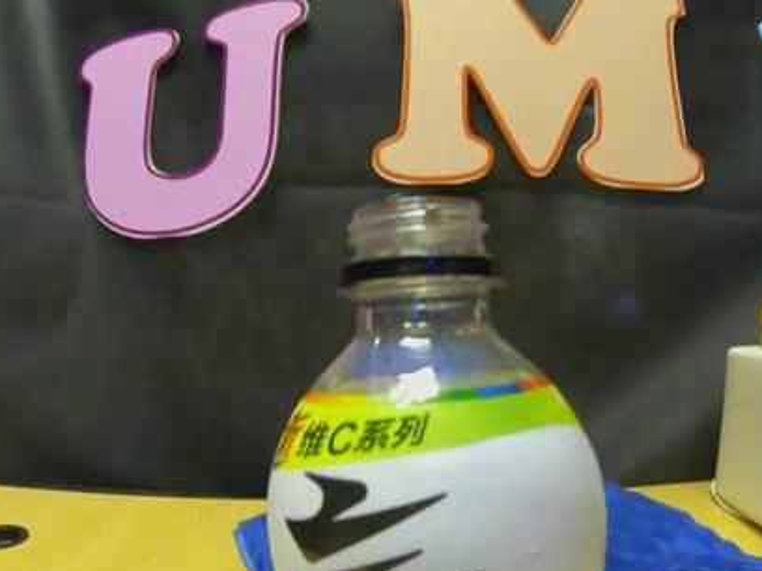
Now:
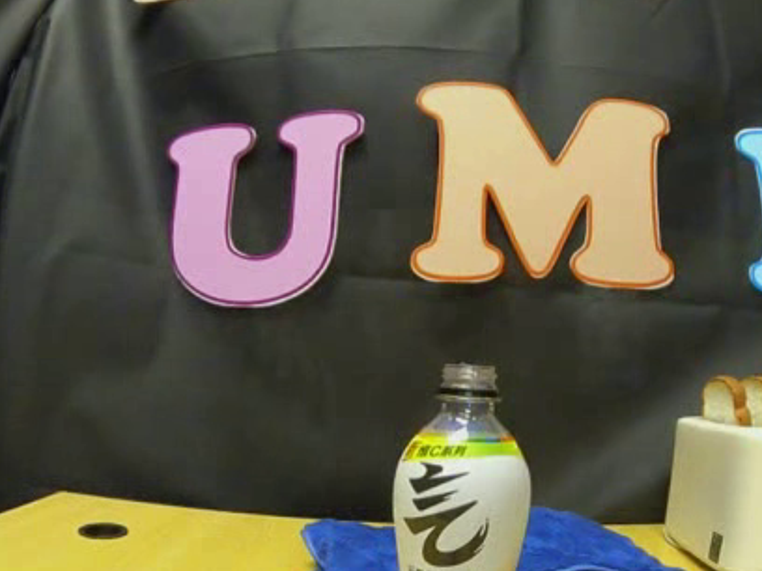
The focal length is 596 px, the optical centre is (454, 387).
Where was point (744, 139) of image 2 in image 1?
out of view
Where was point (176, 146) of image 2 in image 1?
[89, 63]
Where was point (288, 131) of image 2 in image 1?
[217, 27]
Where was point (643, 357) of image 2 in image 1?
[673, 273]
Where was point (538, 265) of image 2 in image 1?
[538, 160]
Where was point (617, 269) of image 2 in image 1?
[635, 166]
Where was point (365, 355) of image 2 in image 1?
[320, 285]
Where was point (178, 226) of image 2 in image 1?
[91, 152]
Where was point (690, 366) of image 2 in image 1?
[731, 285]
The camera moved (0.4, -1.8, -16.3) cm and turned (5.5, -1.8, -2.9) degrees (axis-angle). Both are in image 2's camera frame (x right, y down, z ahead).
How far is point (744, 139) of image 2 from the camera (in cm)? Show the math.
Same point in image 1: out of view, so can't triangulate
Depth by eye ≈ 72.2 cm
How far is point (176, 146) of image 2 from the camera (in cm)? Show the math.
Same point in image 1: (89, 63)
Lens distortion: too large to triangulate
Depth by eye ≈ 71.1 cm
